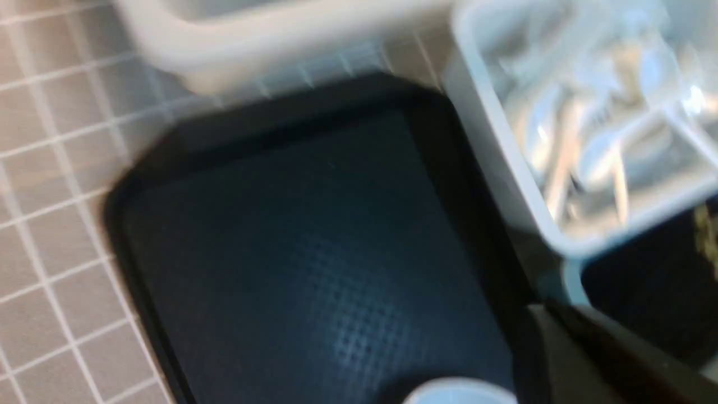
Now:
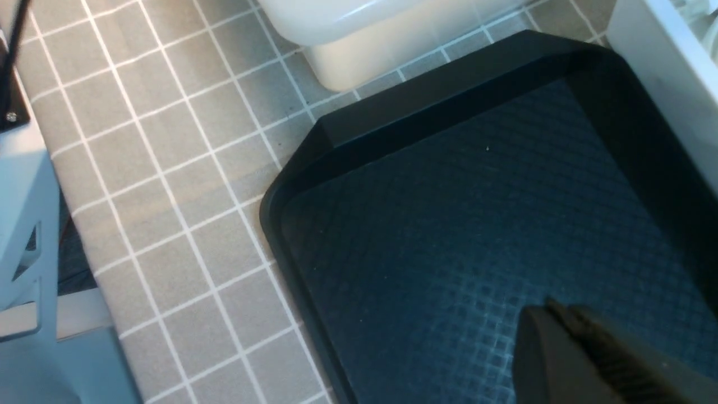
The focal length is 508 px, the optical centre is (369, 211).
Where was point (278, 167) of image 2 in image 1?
[126, 162]
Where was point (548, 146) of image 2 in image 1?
[383, 170]
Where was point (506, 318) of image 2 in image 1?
[331, 318]
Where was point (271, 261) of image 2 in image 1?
[110, 256]
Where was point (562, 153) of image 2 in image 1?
[394, 177]
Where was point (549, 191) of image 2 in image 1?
[379, 209]
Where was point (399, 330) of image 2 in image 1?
[234, 325]
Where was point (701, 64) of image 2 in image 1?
[500, 130]
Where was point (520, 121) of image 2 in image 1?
[362, 145]
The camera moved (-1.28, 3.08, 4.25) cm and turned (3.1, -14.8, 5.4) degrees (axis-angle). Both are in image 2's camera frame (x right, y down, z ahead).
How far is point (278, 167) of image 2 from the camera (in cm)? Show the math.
Match in image 1: (126, 162)
Lens distortion: small
Without the rotation = (126, 162) rotated by (-3.1, 14.8, -5.4) degrees = (271, 208)
Shift in y = 208 - 167 = 41 px
Pixels from centre = 208 - 211 = -3 px
Depth = (focal length * move down - pixels from centre * move ahead) / shift = (508 * 3.08 - (-3) * 4.25) / 41 = (1564.64 - (-12.75)) / 41 = 1577.39 / 41 = 38.5 cm
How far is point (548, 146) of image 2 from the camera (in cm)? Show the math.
Match in image 1: (383, 170)
Lens distortion: small
Without the rotation = (383, 170) rotated by (-3.1, 14.8, -5.4) degrees = (515, 189)
Shift in y = 189 - 146 = 43 px
Pixels from centre = 189 - 211 = -22 px
Depth = (focal length * move down - pixels from centre * move ahead) / shift = (508 * 3.08 - (-22) * 4.25) / 43 = (1564.64 - (-93.5)) / 43 = 1658.14 / 43 = 38.6 cm
